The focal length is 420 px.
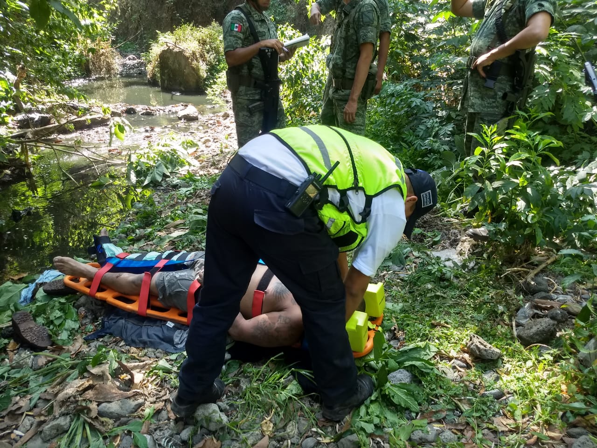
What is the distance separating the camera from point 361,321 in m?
2.13

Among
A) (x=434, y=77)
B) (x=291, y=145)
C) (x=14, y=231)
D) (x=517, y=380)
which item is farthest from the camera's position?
(x=434, y=77)

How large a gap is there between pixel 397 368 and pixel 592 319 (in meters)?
0.98

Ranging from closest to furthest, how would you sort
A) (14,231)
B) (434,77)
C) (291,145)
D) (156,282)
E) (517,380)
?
(291,145)
(517,380)
(156,282)
(14,231)
(434,77)

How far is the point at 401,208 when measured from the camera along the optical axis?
1.64 meters

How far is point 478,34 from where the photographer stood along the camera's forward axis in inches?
138

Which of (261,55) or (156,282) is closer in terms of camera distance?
(156,282)

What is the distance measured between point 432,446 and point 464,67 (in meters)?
4.62

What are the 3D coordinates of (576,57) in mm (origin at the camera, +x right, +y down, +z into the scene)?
(2681, -1602, 4012)

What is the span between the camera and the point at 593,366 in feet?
6.23

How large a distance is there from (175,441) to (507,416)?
1.56 m

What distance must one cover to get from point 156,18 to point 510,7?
20.0 meters

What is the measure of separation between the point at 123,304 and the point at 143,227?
1617 millimetres

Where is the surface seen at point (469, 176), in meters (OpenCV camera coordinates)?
(1.27, -0.35, 3.08)

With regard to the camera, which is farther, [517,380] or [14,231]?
[14,231]

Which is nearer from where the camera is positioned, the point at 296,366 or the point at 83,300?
the point at 296,366

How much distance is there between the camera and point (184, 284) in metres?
2.58

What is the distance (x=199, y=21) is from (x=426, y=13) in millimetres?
15916

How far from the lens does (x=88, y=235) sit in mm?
4449

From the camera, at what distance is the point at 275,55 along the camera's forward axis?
13.0 ft

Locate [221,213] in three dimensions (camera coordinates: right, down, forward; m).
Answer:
(-0.31, -0.04, 1.68)

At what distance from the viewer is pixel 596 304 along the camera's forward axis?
2471 millimetres

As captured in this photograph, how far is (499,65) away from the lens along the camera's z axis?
11.0 ft
